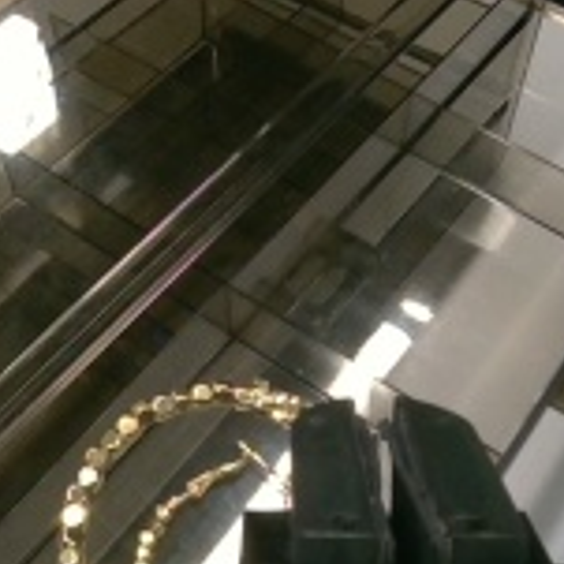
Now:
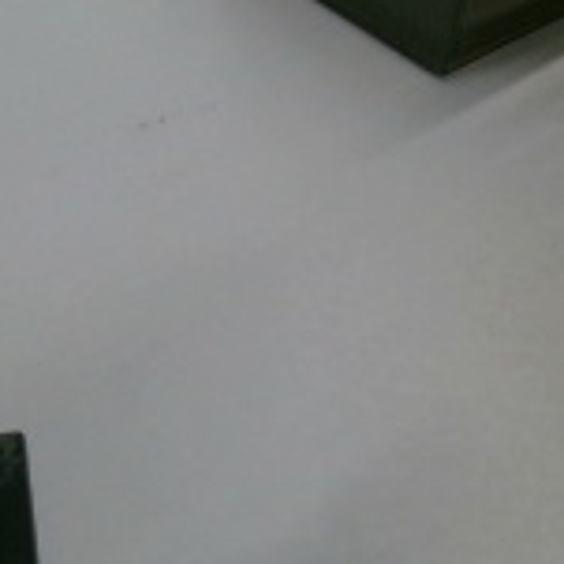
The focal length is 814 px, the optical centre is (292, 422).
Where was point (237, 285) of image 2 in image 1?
out of view
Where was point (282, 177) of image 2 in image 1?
out of view
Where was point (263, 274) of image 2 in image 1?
out of view
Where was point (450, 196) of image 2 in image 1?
out of view
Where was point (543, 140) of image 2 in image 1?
out of view
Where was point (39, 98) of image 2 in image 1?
out of view
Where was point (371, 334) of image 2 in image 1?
out of view
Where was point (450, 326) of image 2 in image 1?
out of view
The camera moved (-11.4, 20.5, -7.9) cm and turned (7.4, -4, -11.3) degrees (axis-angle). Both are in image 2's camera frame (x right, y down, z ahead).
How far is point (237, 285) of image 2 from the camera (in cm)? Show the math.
Match in image 1: out of view, so can't triangulate
Estimated depth ≈ 22.0 cm
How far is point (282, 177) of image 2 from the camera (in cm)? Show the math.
Match in image 1: out of view, so can't triangulate
Estimated depth ≈ 24.8 cm
